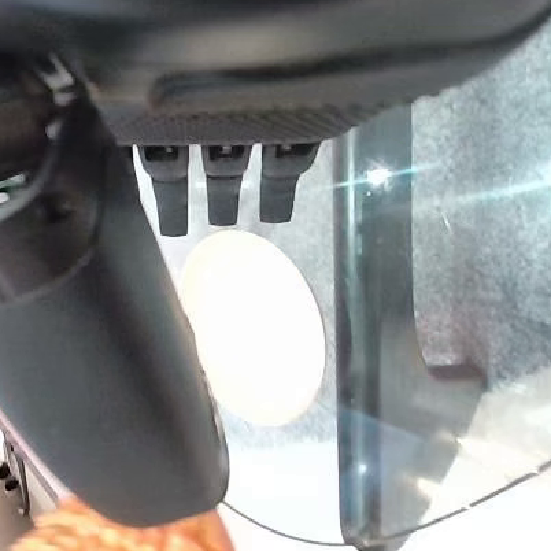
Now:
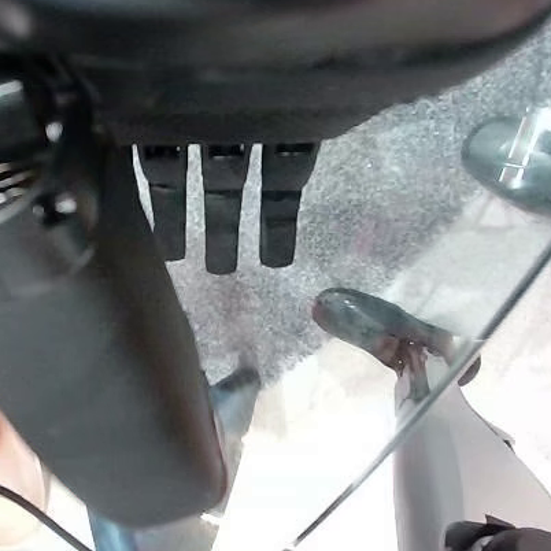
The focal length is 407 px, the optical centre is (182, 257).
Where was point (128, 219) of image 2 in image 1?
on the gripper
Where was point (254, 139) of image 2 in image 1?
on the gripper
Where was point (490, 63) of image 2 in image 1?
on the gripper
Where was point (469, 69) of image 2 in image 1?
on the gripper
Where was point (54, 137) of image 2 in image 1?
on the gripper
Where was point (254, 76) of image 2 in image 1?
on the gripper
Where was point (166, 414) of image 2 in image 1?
on the gripper
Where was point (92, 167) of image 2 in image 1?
on the gripper
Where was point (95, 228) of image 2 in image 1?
on the gripper
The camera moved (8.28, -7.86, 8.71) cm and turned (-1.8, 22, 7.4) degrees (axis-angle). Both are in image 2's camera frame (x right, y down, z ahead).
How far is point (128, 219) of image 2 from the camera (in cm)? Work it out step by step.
Same point in image 1: it moves with the camera, so can't triangulate
Estimated depth ≈ 6.4 cm
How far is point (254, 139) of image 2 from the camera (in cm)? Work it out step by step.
Same point in image 1: it moves with the camera, so can't triangulate
Estimated depth ≈ 7.7 cm
